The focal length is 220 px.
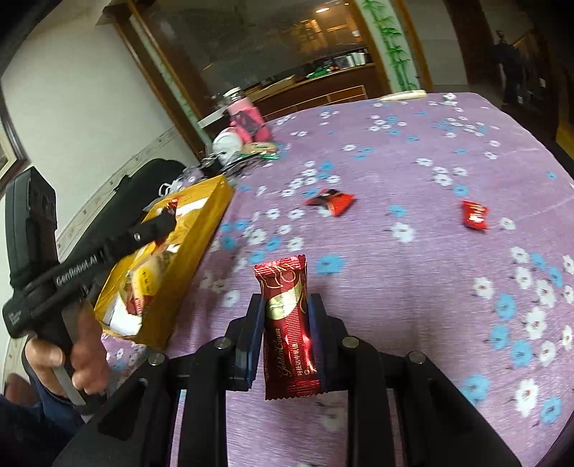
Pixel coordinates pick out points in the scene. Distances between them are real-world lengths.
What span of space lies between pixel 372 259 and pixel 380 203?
0.079m

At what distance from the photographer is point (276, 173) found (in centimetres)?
39.2

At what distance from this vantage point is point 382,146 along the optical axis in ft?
1.058

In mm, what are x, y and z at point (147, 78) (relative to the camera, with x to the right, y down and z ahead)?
(-1083, -1272, 1097)

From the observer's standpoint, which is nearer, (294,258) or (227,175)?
(294,258)

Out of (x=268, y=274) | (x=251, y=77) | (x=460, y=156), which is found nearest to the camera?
(x=268, y=274)

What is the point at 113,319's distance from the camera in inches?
11.97

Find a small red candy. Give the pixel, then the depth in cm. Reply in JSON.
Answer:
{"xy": [474, 214], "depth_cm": 15.0}

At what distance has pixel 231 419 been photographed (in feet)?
0.427

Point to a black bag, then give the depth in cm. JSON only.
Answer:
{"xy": [144, 183], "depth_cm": 122.0}

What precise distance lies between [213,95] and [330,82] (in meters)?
0.938

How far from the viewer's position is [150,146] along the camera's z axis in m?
1.448

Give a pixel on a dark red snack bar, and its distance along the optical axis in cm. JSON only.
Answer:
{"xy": [289, 331], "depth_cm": 10.8}

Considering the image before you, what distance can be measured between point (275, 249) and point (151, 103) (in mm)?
2035

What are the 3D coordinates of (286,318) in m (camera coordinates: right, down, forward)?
(0.000, 0.040, 0.112)

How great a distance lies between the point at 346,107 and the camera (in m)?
0.520

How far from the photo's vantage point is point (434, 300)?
137 mm

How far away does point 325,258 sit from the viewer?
0.707 feet

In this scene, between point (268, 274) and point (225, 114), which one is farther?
point (225, 114)

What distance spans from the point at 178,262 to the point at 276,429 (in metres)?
0.225

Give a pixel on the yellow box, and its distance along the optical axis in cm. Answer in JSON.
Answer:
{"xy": [194, 244], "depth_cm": 29.3}
